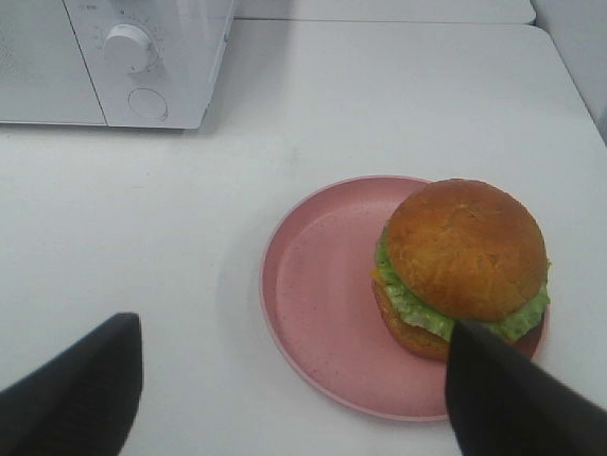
Prompt: What is the direct line distance between the round pink plate at pixel (317, 288) and the burger at pixel (461, 262), in inches?
Response: 5.1

Prompt: Determine whether the round pink plate at pixel (317, 288) or the burger at pixel (461, 262) is closer to the camera.
Response: burger

Prompt: How far does the spot at (215, 131) lie from the point of view of this shot, in inches?
Response: 21.0

Prompt: From the camera's point of view, which is nearer: the spot at (280, 231) or the spot at (184, 134)?
Response: spot at (280, 231)

Prompt: Say whether the spot at (247, 366) sits closer to the lens than the spot at (512, 62) does. Return a boolean.
Response: true

